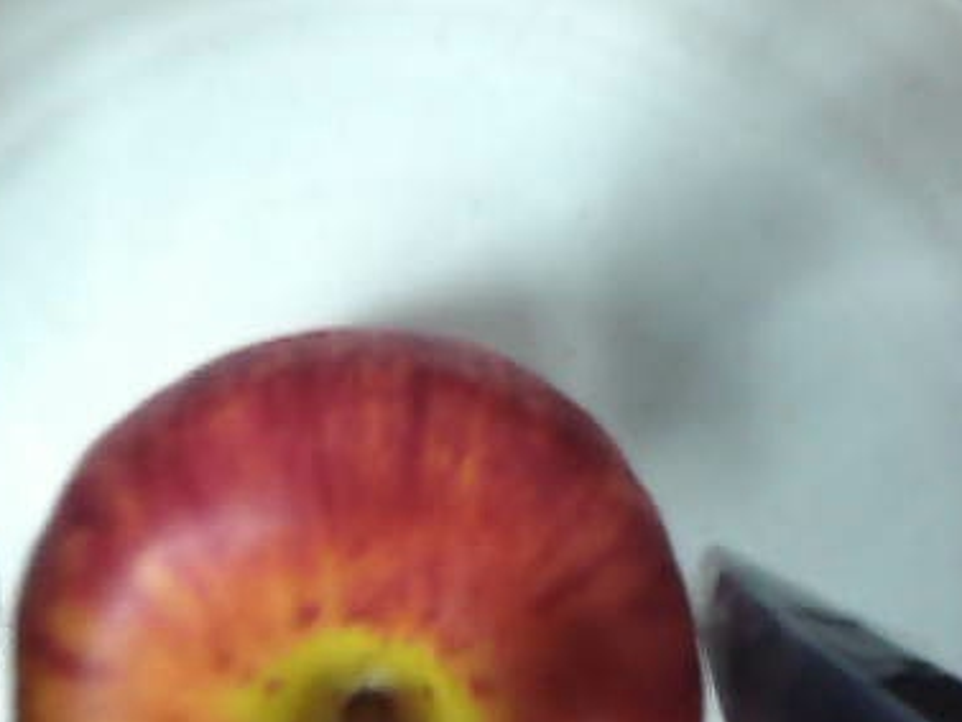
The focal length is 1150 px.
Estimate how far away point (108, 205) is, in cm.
15.4
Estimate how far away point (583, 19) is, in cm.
14.7
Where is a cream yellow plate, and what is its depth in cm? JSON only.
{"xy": [284, 59], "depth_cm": 15.1}
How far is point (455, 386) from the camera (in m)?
0.099
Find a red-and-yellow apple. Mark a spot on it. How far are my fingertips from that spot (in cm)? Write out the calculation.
Where the fingertips would meet: pixel (350, 580), depth ≈ 13.4 cm
Red-and-yellow apple: pixel (358, 644), depth ≈ 9.7 cm
Forward = object depth - fingertip depth = 9.7 - 13.4 = -3.7 cm
Right of the fingertips ≈ 0.1 cm
Down from the fingertips ≈ -0.2 cm
Distance = sqrt(forward^2 + right^2 + down^2) = sqrt((-3.7)^2 + 0.1^2 + (-0.2)^2) = 3.7 cm
